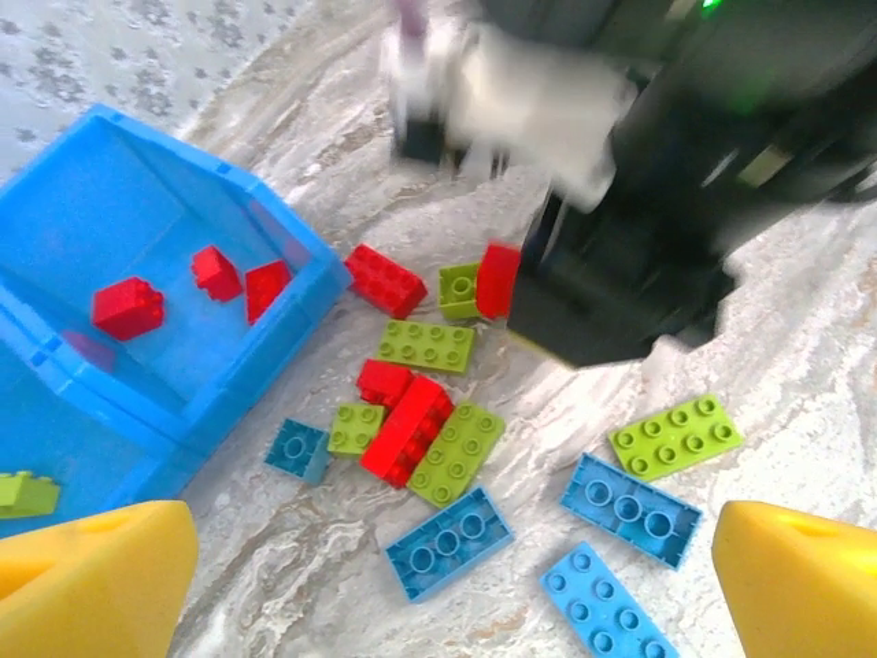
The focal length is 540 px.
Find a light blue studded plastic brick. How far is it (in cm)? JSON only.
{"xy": [610, 499], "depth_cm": 27.7}
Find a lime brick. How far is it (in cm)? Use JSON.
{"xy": [695, 431], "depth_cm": 29.5}
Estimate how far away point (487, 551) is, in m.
0.281
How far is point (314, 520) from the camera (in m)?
0.332
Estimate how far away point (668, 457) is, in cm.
29.2
